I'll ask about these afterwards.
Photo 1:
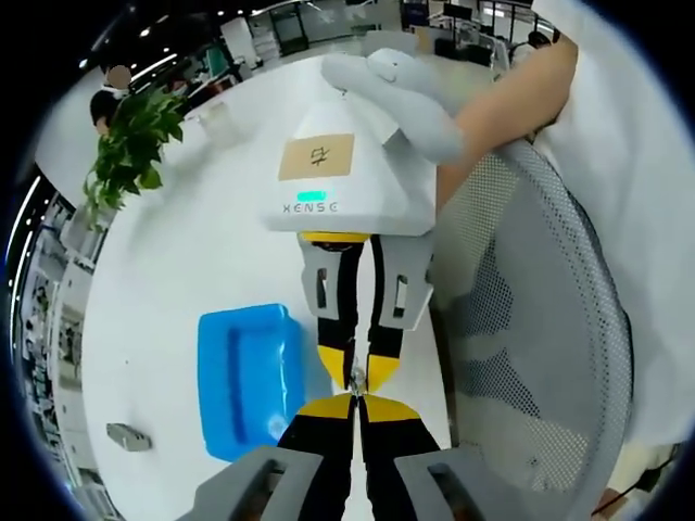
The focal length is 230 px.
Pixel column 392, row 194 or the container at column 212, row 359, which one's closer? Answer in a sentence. That's pixel column 392, row 194.
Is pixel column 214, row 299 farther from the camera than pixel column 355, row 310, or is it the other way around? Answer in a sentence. The farther one is pixel column 214, row 299.
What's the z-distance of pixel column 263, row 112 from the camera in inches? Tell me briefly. Somewhere near 20.3 in.
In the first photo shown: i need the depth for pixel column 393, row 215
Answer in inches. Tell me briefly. About 2.4 in from the camera.
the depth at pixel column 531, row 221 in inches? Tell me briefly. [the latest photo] About 6.0 in.
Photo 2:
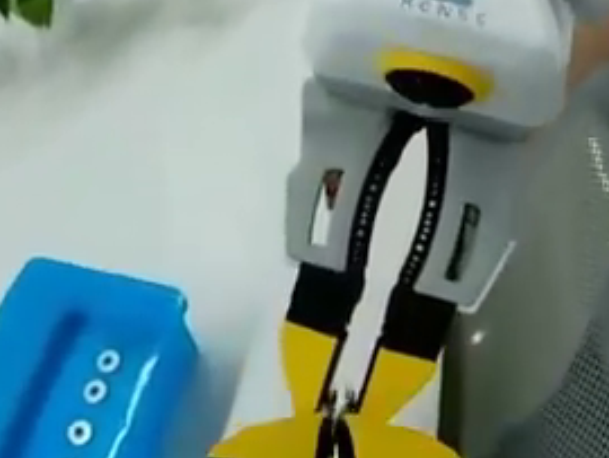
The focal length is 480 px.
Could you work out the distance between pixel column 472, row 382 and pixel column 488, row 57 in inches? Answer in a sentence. They're about 9.3 in apart.
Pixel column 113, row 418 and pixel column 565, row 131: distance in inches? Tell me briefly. Around 12.6 in.
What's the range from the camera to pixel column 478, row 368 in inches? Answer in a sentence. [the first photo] Its depth is about 8.4 in.
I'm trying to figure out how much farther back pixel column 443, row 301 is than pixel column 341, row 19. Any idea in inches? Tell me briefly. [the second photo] Something like 2.3 in.
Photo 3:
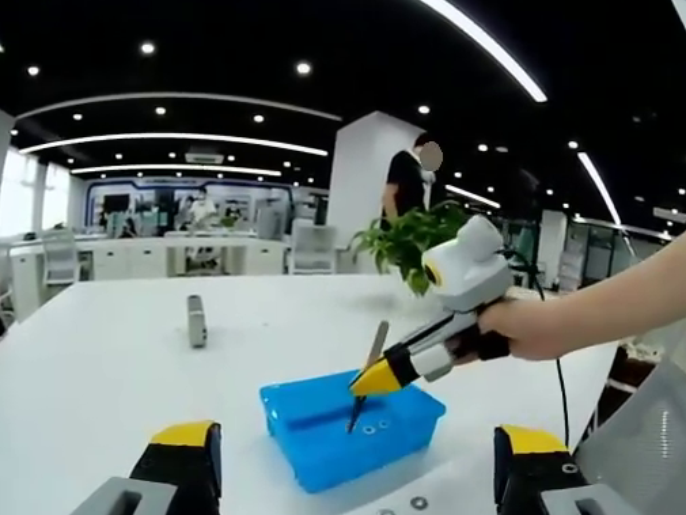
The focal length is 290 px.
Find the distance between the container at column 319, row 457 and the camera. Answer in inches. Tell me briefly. Close to 7.2 in.
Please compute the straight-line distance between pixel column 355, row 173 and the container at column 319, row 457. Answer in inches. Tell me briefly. About 147.3 in, straight-line.
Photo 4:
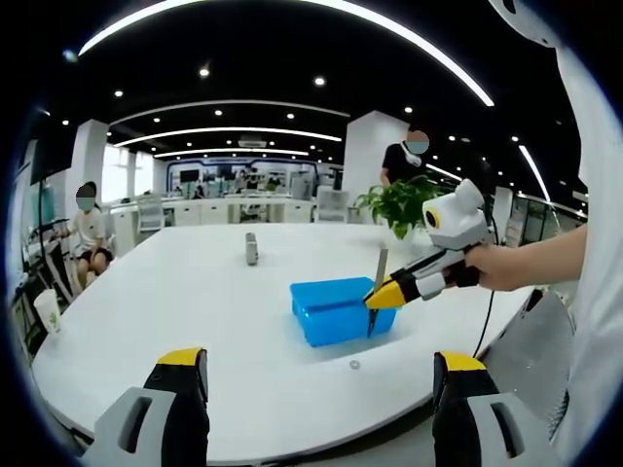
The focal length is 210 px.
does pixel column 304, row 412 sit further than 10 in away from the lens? No
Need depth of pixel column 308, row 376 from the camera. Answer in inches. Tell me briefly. 9.1 in, roughly.
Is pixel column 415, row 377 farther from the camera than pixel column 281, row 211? No
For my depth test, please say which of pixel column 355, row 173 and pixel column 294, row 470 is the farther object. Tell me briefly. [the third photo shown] Pixel column 355, row 173, by depth.
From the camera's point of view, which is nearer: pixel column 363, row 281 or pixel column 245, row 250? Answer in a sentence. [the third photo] That's pixel column 363, row 281.
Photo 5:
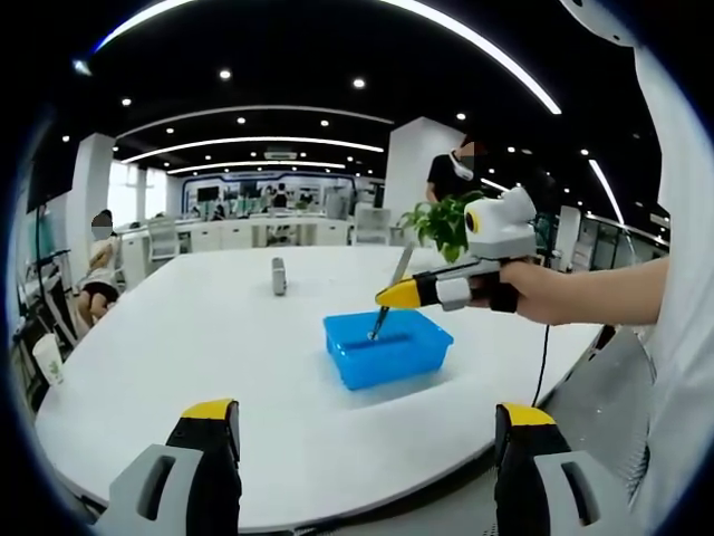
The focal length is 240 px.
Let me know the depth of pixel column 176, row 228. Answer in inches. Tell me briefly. About 78.8 in from the camera.
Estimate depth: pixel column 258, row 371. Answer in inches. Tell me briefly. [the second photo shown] Maybe 10.8 in.
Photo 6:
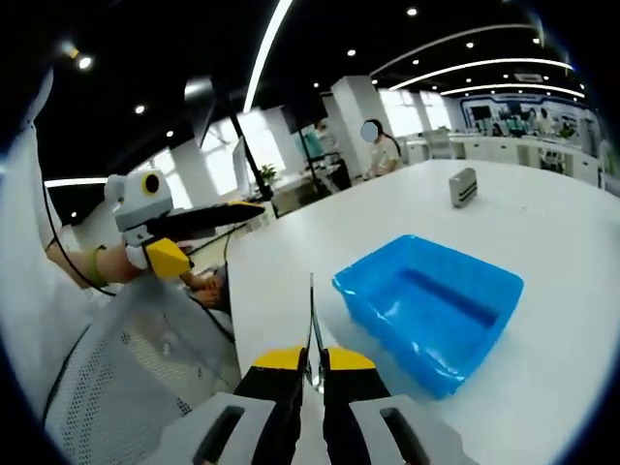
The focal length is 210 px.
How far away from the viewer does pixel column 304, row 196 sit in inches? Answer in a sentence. I'd say 112.0 in.
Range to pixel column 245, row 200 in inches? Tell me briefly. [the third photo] 201.1 in from the camera.
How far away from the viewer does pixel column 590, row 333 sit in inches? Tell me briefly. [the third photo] Around 6.5 in.
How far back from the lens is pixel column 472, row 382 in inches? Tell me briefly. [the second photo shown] Somewhere near 10.8 in.
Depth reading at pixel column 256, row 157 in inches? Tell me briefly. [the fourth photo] Looks like 192.3 in.
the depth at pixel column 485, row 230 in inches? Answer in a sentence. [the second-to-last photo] I'd estimate 8.3 in.
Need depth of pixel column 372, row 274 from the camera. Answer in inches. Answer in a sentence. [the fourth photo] Its depth is about 22.5 in.
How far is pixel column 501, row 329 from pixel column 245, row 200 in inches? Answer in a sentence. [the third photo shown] It comes to 212.7 in.
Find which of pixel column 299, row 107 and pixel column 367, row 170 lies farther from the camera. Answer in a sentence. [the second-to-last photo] My answer is pixel column 367, row 170.
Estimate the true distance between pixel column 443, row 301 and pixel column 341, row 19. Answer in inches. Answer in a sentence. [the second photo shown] My estimate is 3.8 in.
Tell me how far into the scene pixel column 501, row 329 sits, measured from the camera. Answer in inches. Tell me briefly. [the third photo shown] Close to 8.4 in.
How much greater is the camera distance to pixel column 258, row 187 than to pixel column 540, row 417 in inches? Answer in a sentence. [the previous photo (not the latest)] Pixel column 258, row 187 is 180.0 in farther back.
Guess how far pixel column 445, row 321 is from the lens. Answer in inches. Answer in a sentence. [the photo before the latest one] It's roughly 19.8 in from the lens.
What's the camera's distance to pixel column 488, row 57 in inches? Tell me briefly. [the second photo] Approximately 3.5 in.
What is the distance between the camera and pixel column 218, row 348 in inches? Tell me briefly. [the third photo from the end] Around 9.8 in.
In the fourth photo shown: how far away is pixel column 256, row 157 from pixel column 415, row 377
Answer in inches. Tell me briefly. Approximately 226.7 in.
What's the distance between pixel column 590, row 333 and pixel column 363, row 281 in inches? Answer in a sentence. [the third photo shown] The distance is about 41.5 in.
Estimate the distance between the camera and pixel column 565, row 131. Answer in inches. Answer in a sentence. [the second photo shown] That's 10.0 in.
